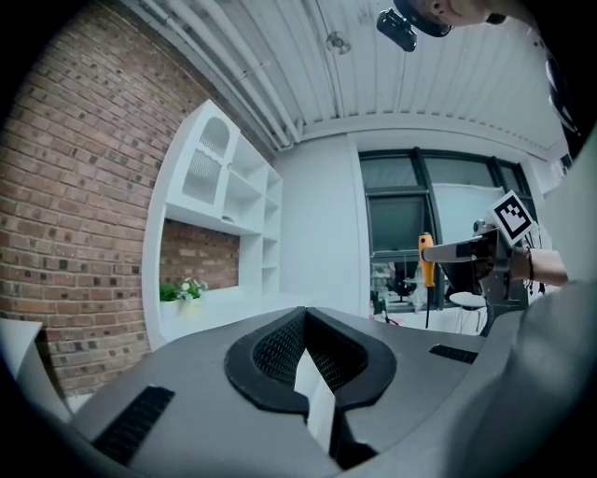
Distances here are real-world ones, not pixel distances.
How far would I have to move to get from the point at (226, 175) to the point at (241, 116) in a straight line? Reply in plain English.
The point at (226, 175) and the point at (241, 116) sit about 4 ft from each other.
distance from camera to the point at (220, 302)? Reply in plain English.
The z-distance from the camera to the point at (220, 302) is 3 ft.
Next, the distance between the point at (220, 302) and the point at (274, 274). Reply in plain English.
Between the point at (220, 302) and the point at (274, 274), the distance is 2 ft.
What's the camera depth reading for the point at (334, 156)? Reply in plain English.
The point at (334, 156) lies at roughly 5 ft from the camera.
